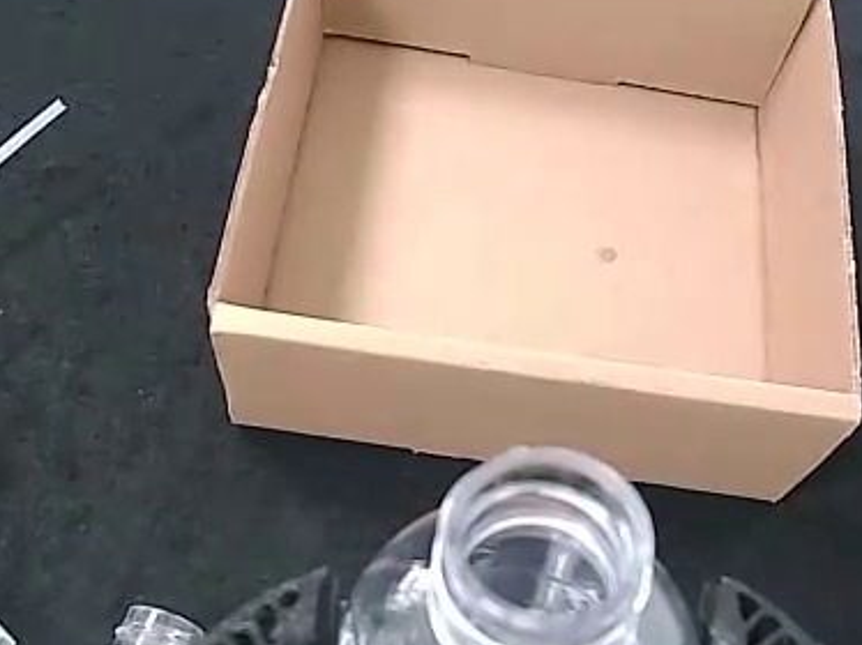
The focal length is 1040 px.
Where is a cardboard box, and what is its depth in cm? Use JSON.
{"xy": [517, 385], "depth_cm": 23.5}
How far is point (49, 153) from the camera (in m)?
0.312
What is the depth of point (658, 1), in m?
0.306
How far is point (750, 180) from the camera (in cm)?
32.2
